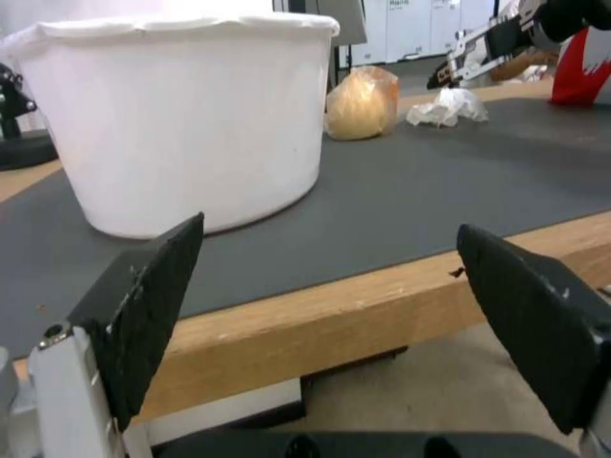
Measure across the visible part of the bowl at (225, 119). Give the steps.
Physical size ≈ 17.5 cm
Endpoints: (45, 119), (323, 119)
Size in pixels = 323 − 45 = 278 px
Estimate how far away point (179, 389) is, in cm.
13.5
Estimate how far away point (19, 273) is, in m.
0.18
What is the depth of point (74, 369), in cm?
6.6
